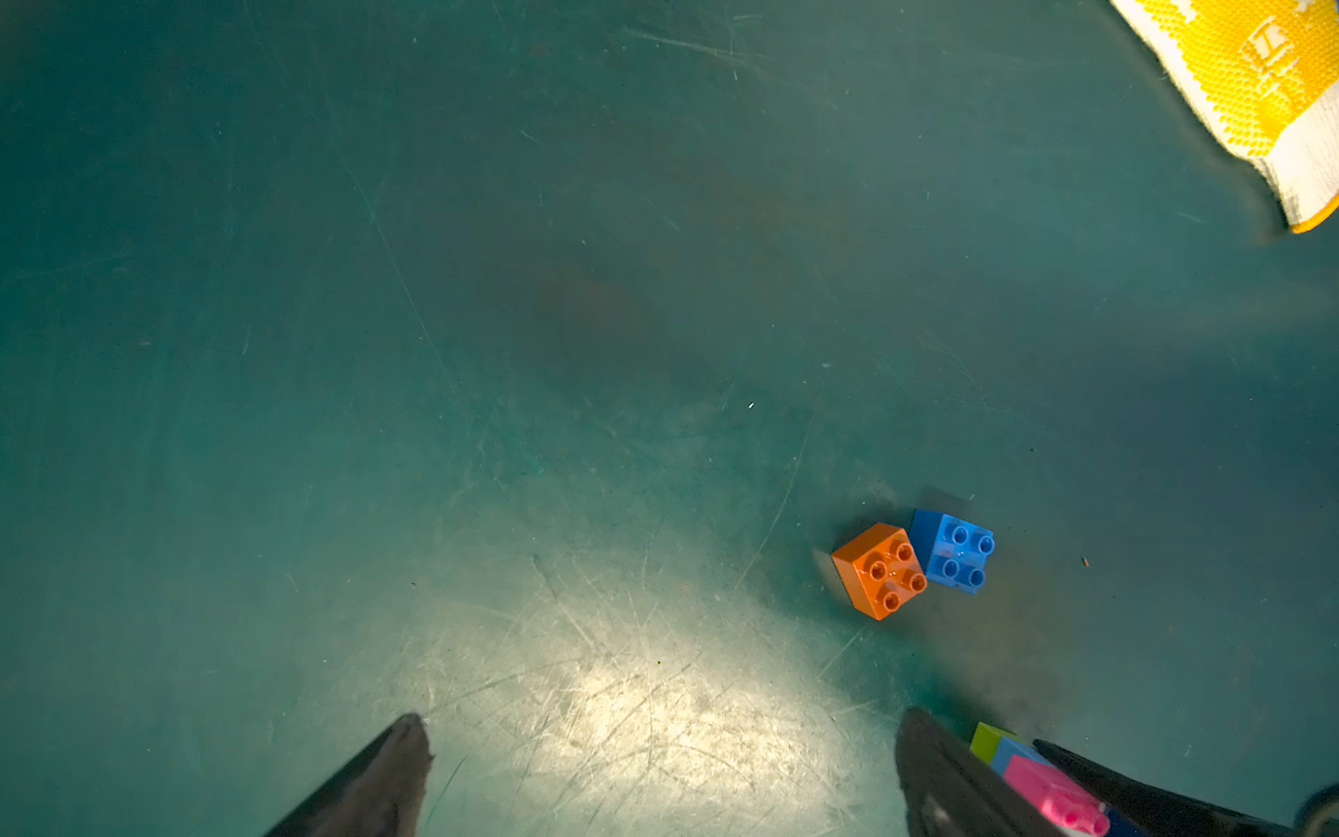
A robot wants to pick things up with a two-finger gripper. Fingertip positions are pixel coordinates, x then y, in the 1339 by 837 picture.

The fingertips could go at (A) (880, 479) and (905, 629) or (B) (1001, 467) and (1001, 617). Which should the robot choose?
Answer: A

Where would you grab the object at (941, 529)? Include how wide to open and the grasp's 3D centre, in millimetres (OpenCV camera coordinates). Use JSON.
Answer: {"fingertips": [[876, 488], [911, 618]], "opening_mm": 67, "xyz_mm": [118, 54, 238]}

